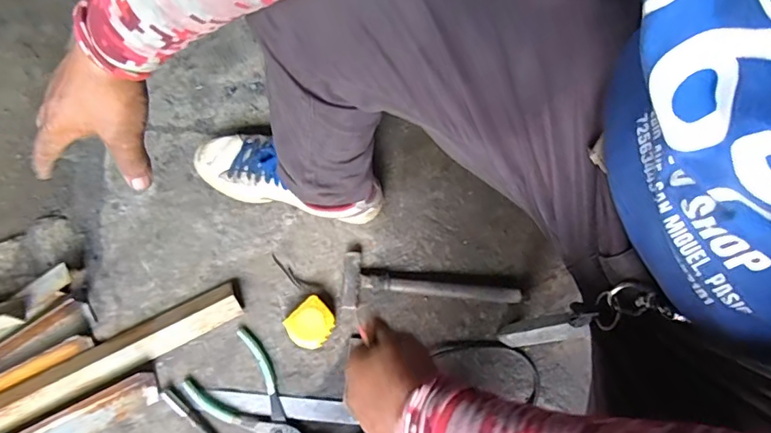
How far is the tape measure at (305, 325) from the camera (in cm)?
71.0
